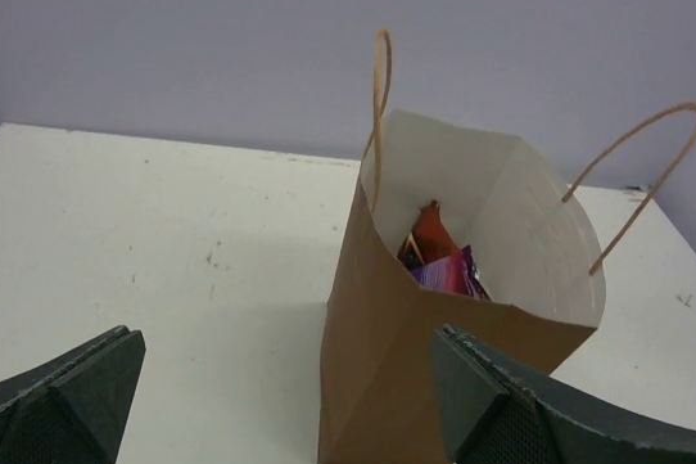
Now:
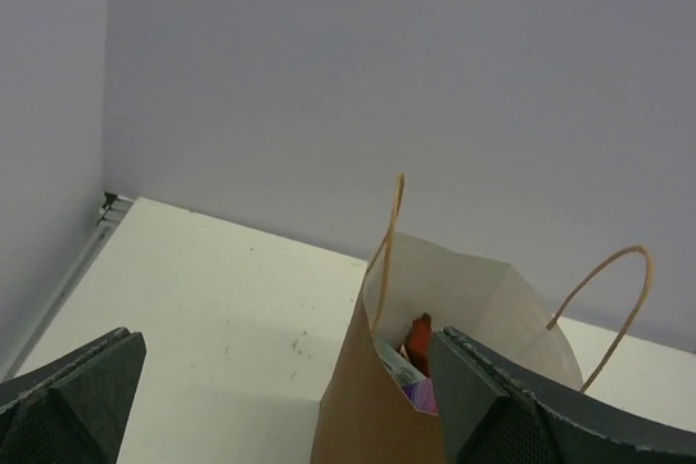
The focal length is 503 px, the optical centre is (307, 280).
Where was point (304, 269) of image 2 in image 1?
[211, 173]
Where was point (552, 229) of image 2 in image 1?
[471, 82]
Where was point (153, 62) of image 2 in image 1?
out of view
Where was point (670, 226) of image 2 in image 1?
[593, 59]
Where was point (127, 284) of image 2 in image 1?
[7, 227]
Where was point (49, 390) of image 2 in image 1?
on the gripper
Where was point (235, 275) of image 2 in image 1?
[133, 194]
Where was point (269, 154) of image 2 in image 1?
[139, 45]
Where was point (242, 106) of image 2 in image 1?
out of view
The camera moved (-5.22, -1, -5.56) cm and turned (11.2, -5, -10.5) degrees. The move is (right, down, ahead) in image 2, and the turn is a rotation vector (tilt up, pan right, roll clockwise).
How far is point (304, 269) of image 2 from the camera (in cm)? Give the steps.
Same point in image 1: (211, 173)
Lens distortion: small
Corrected for the turn = (211, 173) rotated by (-11.2, 5, 10.5) degrees = (269, 262)
Parallax in x = 269 − 304 = -35 px
Pixels from centre = 269 − 307 = -38 px
Depth = (focal length × move right − pixels from centre × move ahead) ÷ parallax = (503 × (-5.22) − (-38) × (-5.56)) ÷ (-35) = (-2625.66 − 211.28) ÷ (-35) = -2836.94 ÷ (-35) = 81.1 cm
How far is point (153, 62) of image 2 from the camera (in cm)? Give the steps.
Same point in image 1: out of view, so can't triangulate
Depth ≈ 68.6 cm
